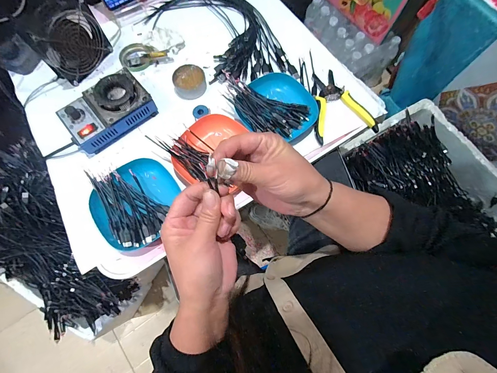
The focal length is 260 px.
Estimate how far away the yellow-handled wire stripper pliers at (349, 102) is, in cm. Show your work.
Edge pixels: (320, 79), (320, 144)
Real size across the view: about 12.8 cm
Size in pixels = 144 - 79 = 65 px
Distance = focal length * real size / size in pixels = 260 * 12.8 / 65 = 51.2 cm
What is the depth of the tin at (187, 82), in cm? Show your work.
Edge pixels: (189, 64), (189, 99)
Real size across the view: about 7.1 cm
Size in pixels = 99 - 64 = 35 px
Distance = focal length * real size / size in pixels = 260 * 7.1 / 35 = 52.7 cm
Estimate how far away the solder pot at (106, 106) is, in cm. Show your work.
Edge pixels: (71, 138), (146, 90)
Real size across the view: about 16.3 cm
Size in pixels = sqrt((146 - 71)^2 + (138 - 90)^2) = 89 px
Distance = focal length * real size / size in pixels = 260 * 16.3 / 89 = 47.6 cm
